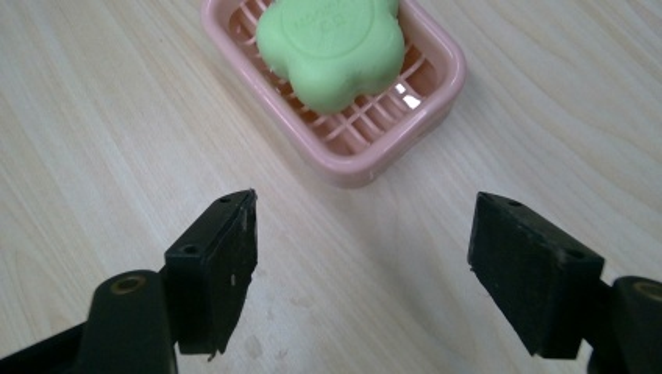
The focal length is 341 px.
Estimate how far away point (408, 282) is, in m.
0.17
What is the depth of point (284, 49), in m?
0.14
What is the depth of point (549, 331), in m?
0.07
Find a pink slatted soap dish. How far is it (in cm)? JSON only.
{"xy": [406, 131], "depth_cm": 15.2}
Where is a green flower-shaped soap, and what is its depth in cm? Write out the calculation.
Location: (336, 47)
Endpoints: (261, 57), (403, 57)
Size in the image = 403 - 261 = 142 px
Real size: about 6.2 cm
Depth = focal length * real size / size in the image = 341 * 6.2 / 142 = 14.9 cm
